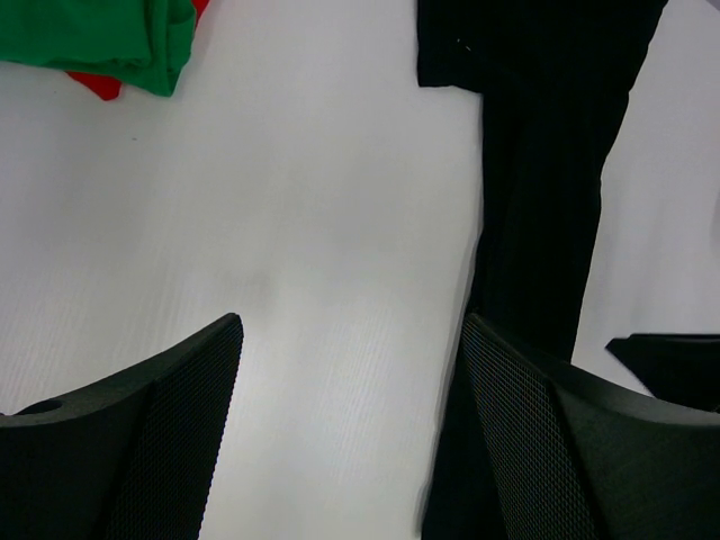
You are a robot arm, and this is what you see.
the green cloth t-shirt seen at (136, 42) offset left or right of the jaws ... Left 13.3 cm.
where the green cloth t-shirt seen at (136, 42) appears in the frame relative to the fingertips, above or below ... Above.
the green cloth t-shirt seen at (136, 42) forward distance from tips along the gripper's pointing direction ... 20.0 cm.
